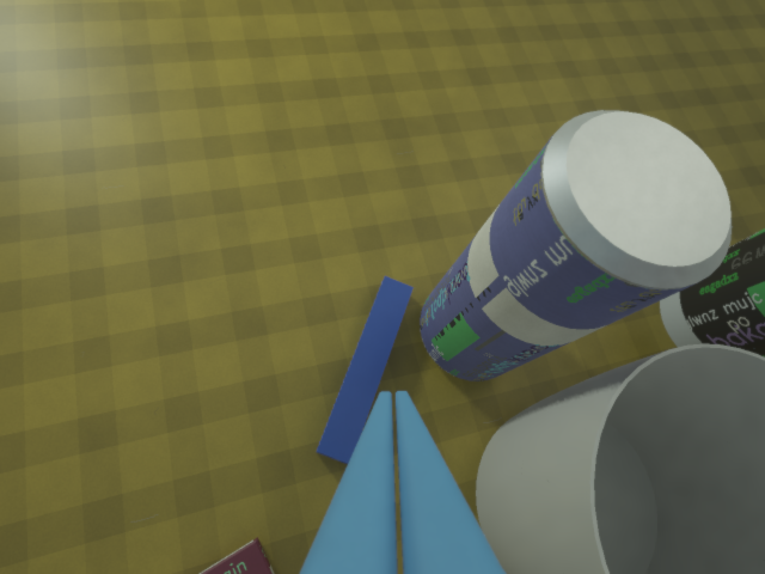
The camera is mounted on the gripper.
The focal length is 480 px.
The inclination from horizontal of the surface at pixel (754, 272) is 90 degrees.
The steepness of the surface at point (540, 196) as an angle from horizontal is 88 degrees.
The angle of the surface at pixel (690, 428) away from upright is 4 degrees.
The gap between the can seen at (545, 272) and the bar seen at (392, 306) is 8 millimetres.
